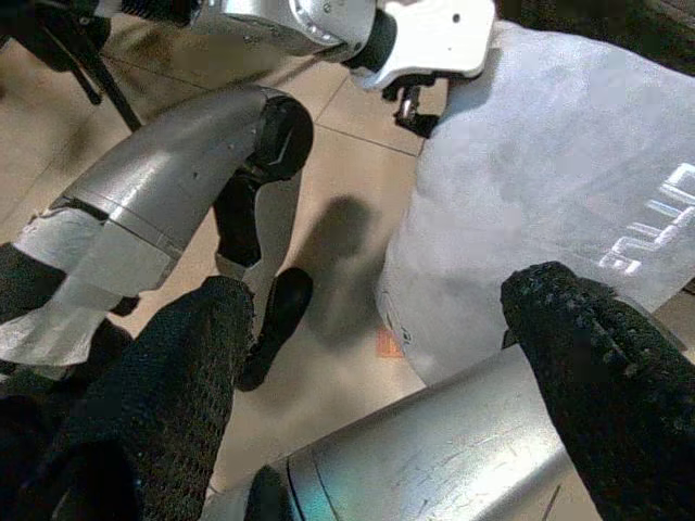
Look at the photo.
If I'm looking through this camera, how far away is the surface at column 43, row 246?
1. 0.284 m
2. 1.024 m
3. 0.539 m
1
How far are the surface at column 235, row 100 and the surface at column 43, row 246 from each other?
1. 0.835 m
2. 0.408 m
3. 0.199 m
3
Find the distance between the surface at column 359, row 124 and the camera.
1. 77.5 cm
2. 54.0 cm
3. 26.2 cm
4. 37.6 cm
1
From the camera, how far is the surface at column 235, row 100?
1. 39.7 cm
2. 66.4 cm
1
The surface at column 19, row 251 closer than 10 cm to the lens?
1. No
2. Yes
1
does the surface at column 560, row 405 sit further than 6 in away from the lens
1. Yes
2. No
2
